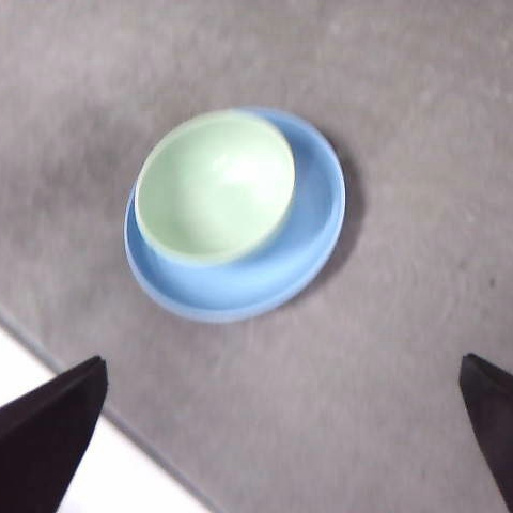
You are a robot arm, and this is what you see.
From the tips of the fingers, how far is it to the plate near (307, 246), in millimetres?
280 millimetres
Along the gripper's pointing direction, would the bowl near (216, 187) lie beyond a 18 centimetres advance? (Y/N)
Y
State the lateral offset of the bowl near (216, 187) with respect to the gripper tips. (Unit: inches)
left 2.4 inches
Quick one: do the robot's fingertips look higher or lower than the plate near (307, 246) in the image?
lower
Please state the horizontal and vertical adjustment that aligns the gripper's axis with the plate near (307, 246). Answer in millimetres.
right 20 millimetres, down 66 millimetres
